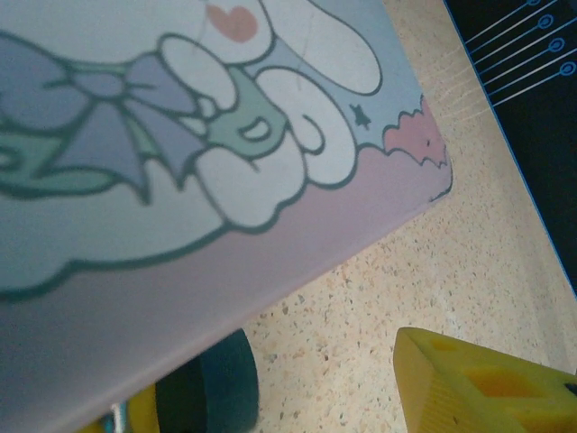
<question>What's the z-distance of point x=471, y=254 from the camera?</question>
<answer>Approx. 27.4 cm</answer>
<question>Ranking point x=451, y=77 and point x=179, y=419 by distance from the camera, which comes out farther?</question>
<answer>Point x=451, y=77</answer>
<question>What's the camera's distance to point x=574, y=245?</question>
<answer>Approx. 50.5 cm</answer>
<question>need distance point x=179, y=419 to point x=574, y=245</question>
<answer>Approx. 61.3 cm</answer>
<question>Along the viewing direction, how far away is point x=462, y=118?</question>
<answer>Approx. 37.8 cm</answer>
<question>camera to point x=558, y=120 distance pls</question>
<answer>Approx. 49.1 cm</answer>
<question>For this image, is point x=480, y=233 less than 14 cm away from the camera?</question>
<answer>No</answer>
